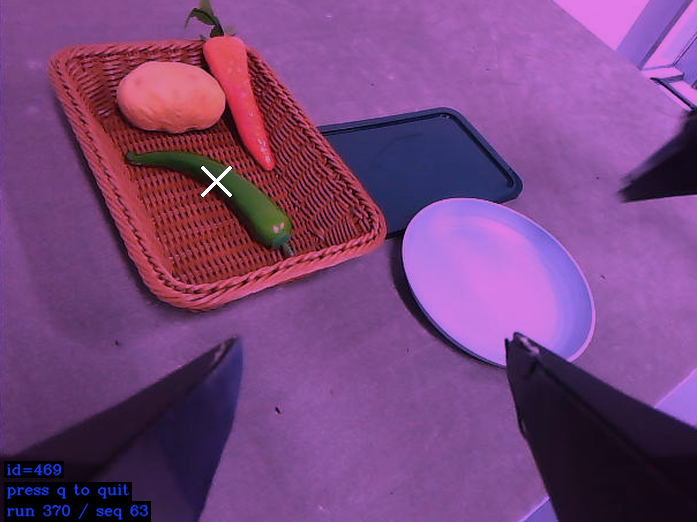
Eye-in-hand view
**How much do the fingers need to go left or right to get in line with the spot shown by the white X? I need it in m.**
0.137 left

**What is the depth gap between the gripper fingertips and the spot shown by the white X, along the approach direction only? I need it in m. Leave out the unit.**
0.326

